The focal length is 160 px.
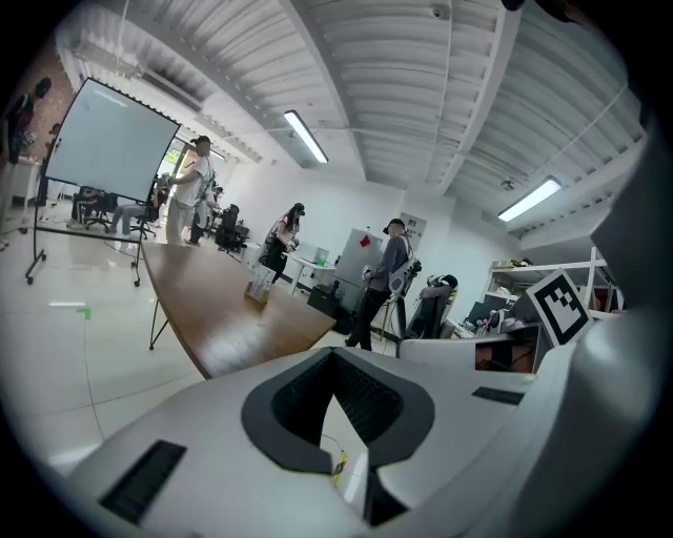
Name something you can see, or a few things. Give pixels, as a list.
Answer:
- black rectangular inset (140,477)

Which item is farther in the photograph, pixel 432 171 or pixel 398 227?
pixel 432 171

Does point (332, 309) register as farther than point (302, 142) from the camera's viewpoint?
No

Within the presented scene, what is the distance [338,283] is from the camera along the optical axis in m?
2.276

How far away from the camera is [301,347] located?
18.27 inches

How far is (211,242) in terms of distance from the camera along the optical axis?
3.793m

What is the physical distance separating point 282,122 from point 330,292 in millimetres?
3283

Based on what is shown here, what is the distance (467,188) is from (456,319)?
2.390m

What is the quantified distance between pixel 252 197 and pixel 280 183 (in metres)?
1.014

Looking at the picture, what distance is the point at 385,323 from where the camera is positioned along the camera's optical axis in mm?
2580

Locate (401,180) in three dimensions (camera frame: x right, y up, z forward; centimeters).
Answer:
(143.2, 178.9, 296.8)

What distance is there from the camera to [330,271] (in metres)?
2.807

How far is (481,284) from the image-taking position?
2.343 m

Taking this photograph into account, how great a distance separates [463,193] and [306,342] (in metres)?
3.485

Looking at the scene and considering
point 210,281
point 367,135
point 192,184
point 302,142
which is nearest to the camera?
point 210,281

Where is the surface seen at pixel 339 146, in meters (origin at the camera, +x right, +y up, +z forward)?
(0.118, 2.329, 2.698)

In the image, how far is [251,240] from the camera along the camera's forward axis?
414.5cm

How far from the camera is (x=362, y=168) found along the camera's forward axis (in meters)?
2.795
